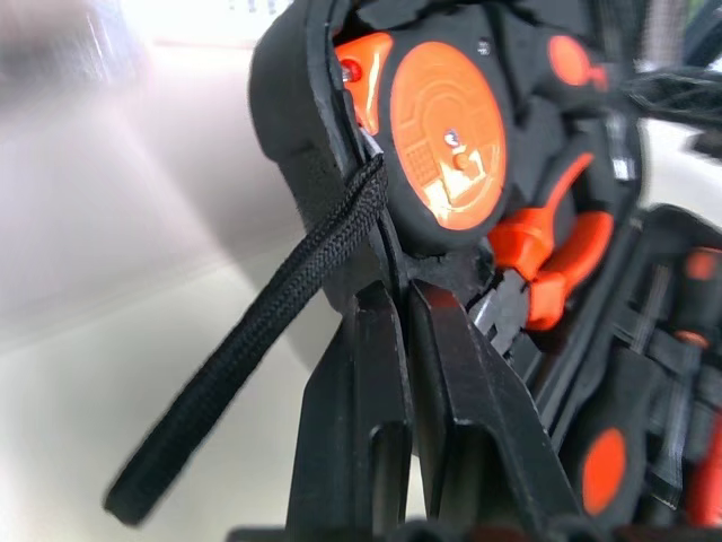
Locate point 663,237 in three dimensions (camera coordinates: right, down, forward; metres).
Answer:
(0.146, -0.017, 0.212)

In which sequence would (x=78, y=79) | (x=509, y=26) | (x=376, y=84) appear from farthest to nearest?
(x=78, y=79) → (x=509, y=26) → (x=376, y=84)

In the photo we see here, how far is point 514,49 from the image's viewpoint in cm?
13.7

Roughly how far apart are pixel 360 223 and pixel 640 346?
15.0 centimetres

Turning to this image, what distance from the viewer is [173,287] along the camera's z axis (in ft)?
0.561

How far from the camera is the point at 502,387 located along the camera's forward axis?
0.212 feet

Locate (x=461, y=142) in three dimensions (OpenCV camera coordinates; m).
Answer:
(0.027, -0.034, 0.116)

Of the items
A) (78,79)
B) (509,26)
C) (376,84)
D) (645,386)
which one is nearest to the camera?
(376,84)

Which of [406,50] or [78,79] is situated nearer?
[406,50]

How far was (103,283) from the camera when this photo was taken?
6.37 inches

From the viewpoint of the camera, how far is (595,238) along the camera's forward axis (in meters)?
0.186

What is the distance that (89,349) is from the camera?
146 mm

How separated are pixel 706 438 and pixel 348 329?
17.1cm

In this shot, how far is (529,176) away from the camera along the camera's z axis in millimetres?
153

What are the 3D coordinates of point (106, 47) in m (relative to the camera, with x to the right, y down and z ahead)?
(-0.125, -0.111, 0.217)

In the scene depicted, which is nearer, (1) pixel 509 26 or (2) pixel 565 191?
(1) pixel 509 26

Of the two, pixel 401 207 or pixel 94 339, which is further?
pixel 94 339

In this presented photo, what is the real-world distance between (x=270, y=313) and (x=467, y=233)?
6.8cm

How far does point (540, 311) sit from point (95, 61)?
0.230 meters

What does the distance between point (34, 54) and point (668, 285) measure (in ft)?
0.988

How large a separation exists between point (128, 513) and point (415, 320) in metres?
0.052

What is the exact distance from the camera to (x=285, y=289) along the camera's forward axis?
0.069 m

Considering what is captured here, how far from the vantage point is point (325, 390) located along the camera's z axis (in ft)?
0.213
